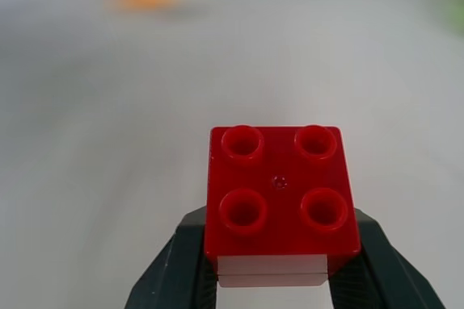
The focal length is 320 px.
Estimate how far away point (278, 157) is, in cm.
7.6
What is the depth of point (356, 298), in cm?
7.0
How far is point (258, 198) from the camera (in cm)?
6.7
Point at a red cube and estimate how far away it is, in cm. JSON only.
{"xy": [280, 227], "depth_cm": 6.8}
